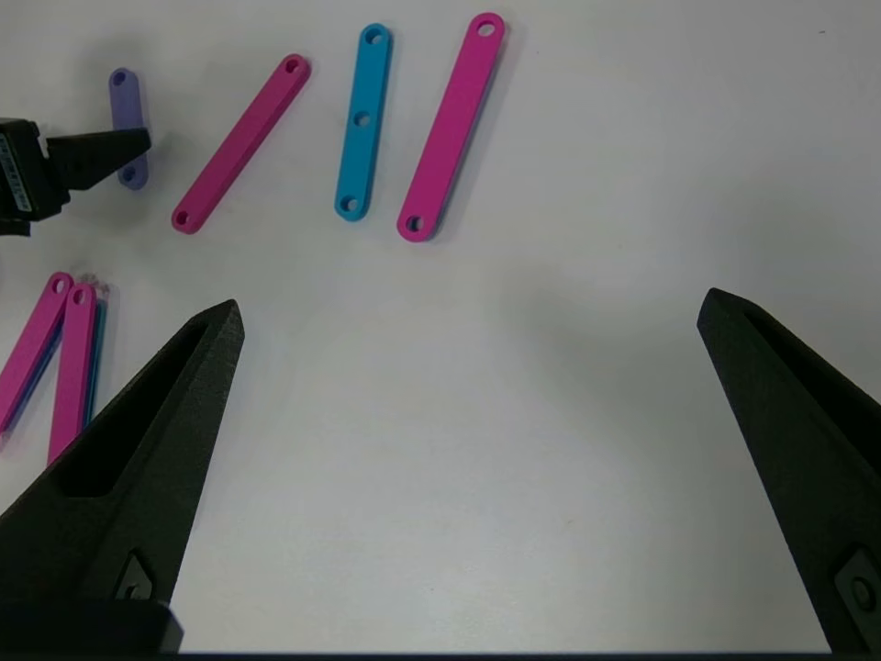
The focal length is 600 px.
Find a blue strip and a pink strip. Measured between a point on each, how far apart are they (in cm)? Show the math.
Blue strip: pixel (373, 51), depth ≈ 34.1 cm
Pink strip: pixel (268, 106), depth ≈ 35.6 cm
Gap in the image plane ≈ 6.9 cm
Depth gap = 35.6 - 34.1 = 1.5 cm
Straight-line distance = sqrt(gap in the image plane^2 + depth gap^2) = sqrt(6.9^2 + 1.5^2) = 7.1 cm
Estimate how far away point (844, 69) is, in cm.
27.7
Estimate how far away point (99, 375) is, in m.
0.368
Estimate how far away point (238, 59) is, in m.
0.379
